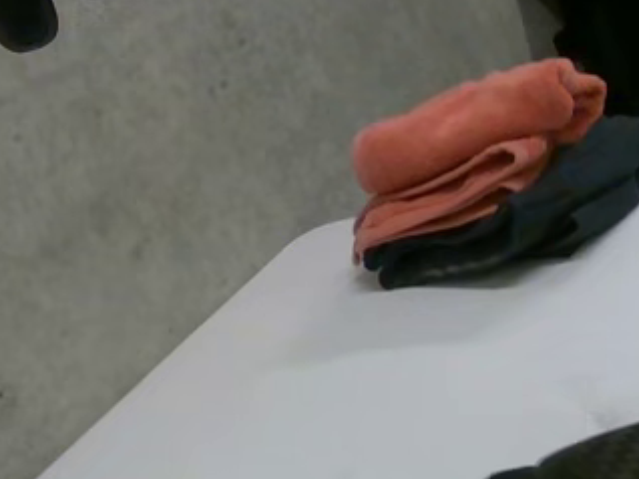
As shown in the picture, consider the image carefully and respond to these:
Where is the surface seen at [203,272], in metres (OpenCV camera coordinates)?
(-0.129, 0.037, 0.884)

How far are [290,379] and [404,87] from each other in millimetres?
755

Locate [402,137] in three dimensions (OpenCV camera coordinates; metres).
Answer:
(0.067, -0.082, 0.638)

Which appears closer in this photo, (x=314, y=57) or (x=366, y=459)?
(x=366, y=459)

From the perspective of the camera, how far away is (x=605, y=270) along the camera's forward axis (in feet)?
1.779

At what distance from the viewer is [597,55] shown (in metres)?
1.833

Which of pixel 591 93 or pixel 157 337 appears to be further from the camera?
pixel 157 337

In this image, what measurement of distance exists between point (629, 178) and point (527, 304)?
0.467 ft

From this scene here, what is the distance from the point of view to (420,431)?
0.472m

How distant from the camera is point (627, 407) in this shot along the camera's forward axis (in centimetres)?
40.5

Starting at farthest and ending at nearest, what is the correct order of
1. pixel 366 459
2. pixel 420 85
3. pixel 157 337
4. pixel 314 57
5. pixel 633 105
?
1. pixel 633 105
2. pixel 420 85
3. pixel 314 57
4. pixel 157 337
5. pixel 366 459

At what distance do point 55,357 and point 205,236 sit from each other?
0.229m

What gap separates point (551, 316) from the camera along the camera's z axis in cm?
52.1

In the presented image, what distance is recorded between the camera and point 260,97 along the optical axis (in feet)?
3.292

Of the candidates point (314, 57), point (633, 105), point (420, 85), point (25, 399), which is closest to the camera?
point (25, 399)

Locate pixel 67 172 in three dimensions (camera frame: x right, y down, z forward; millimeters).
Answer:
(-246, -66, 772)

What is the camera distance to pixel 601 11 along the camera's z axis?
1801mm

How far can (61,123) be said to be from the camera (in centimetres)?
77.6

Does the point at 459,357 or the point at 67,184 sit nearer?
the point at 459,357

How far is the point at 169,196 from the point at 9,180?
0.186m

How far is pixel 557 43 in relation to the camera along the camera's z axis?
1.814 metres

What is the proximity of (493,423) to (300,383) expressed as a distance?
198 mm
